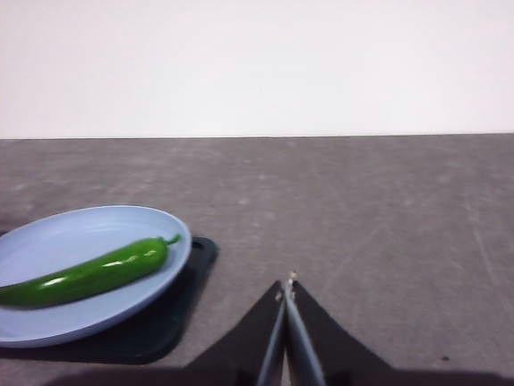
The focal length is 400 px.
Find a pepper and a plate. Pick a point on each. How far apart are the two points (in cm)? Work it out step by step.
Pepper: at (81, 276), depth ≈ 33.4 cm
Plate: at (46, 241), depth ≈ 41.9 cm
Difference in the image plane ≈ 8.2 cm
Depth difference = 41.9 - 33.4 = 8.5 cm
Total distance = √(difference in the image plane² + depth difference²) = √(8.2² + 8.5²) = 11.8 cm
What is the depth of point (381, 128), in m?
0.74
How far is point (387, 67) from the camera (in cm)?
69.1
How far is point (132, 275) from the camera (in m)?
0.35
